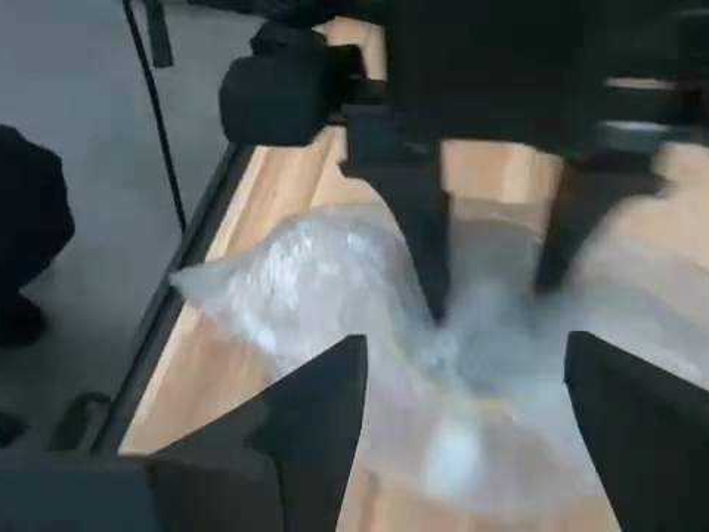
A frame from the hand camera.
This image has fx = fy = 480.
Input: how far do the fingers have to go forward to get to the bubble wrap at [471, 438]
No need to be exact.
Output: ~0.06 metres
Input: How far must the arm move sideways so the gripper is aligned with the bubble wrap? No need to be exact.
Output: right by 0.01 metres
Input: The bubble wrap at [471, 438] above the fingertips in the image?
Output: no
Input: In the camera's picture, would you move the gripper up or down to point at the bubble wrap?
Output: down
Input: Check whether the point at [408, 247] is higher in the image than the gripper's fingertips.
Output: yes
